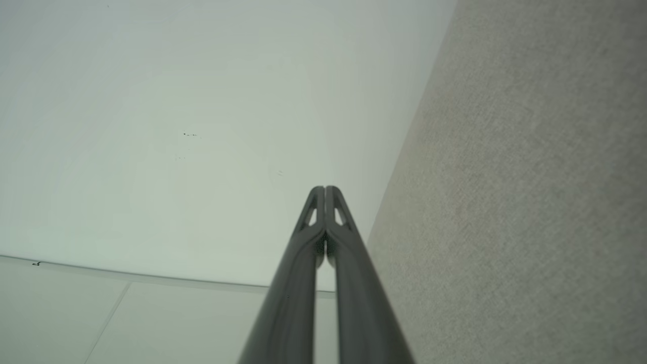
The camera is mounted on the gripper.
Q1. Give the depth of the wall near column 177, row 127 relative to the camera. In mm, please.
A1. 647 mm.

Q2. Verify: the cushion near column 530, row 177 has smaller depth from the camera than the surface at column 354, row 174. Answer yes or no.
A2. Yes.

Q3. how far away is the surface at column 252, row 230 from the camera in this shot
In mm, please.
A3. 867 mm.

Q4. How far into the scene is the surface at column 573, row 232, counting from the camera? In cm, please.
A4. 13.0 cm.

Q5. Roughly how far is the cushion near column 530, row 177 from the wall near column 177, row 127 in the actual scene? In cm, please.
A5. 72.9 cm.

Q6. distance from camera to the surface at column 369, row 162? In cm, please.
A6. 69.2 cm.

